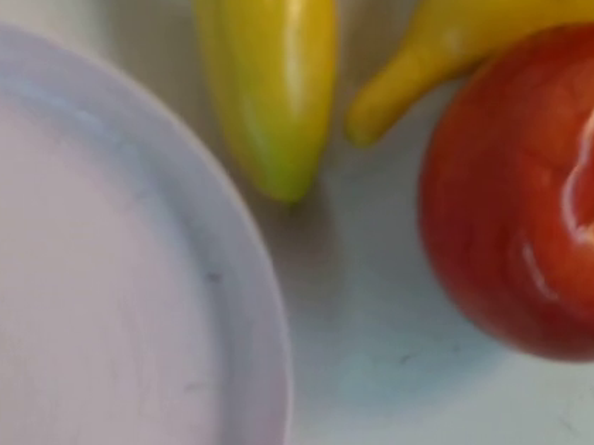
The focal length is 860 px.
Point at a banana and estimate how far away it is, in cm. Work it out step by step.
Position in the image: (268, 37)
Edge pixels: (210, 86), (333, 86)
Size in pixels = 333 - 210 = 123 px
True size: about 3.1 cm
Distance = focal length * true size / size in pixels = 860 * 3.1 / 123 = 21.7 cm
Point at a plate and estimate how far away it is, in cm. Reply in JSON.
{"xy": [113, 376], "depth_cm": 23.6}
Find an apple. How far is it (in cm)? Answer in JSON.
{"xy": [589, 171], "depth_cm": 18.0}
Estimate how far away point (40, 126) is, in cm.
22.6
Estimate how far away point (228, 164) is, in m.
0.238
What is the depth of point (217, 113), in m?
0.219
